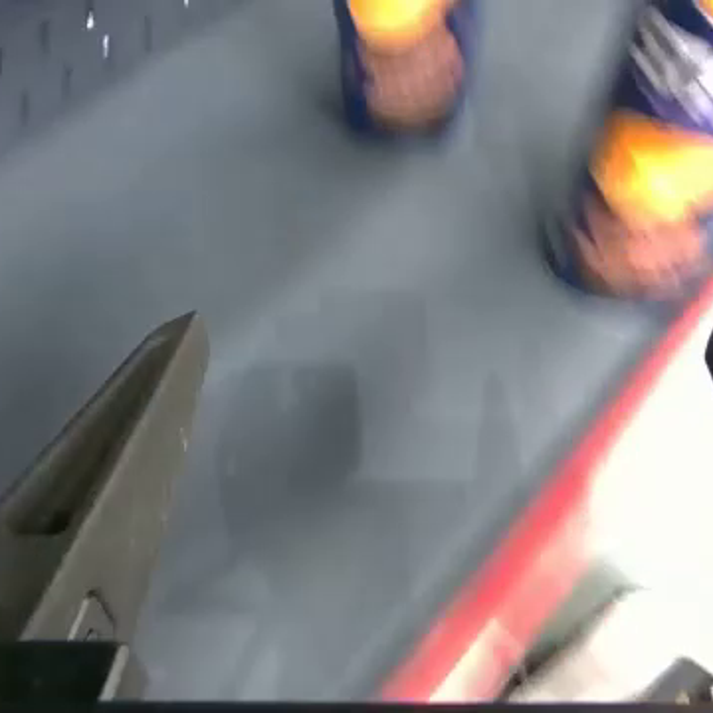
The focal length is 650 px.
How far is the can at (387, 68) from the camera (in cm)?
29.7
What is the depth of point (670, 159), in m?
0.210
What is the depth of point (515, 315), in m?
0.282
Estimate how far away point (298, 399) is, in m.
0.263
